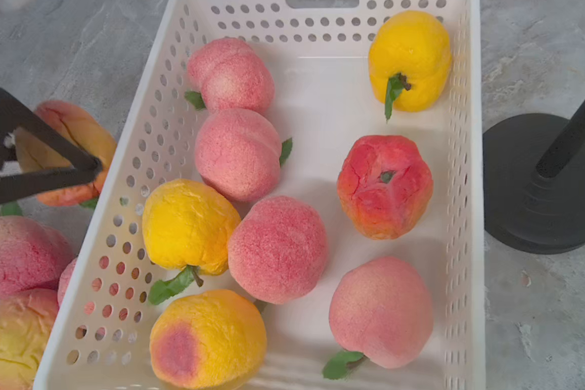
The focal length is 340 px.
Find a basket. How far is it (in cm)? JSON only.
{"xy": [340, 4], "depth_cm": 31.5}
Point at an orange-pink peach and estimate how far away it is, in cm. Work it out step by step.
Location: (380, 310)
Edges: (337, 287), (431, 332)
Span in pixels = sqrt((431 - 337)^2 + (332 - 287)^2) = 104 px
Actual span: about 6.5 cm
Distance from the camera = focal length * actual span / span in pixels = 340 * 6.5 / 104 = 21.2 cm
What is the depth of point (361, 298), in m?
0.212
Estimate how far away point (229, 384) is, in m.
0.223
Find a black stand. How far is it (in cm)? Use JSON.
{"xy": [549, 166], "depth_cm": 25.2}
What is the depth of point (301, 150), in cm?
32.6
